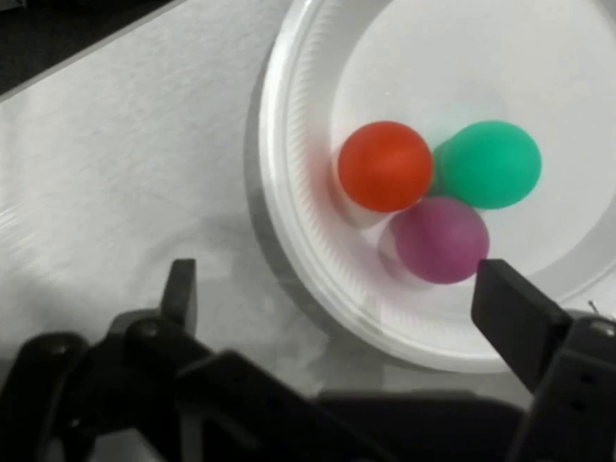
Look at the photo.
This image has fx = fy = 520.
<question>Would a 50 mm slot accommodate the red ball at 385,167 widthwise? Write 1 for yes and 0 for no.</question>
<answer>1</answer>
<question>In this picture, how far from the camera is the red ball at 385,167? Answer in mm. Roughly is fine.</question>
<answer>About 203 mm.</answer>
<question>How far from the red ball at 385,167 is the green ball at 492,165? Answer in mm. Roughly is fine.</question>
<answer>I get 47 mm.</answer>
